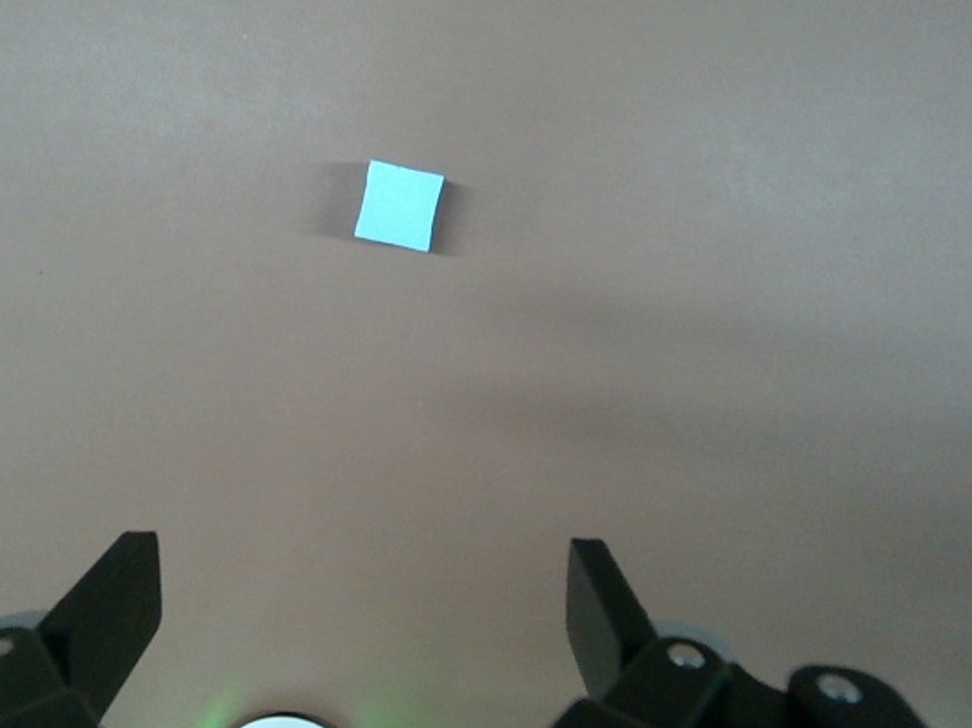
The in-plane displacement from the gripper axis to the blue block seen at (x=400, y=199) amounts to 0.003 m to the right and 0.119 m up.
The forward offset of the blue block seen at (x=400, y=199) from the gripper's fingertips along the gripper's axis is 0.389 m.
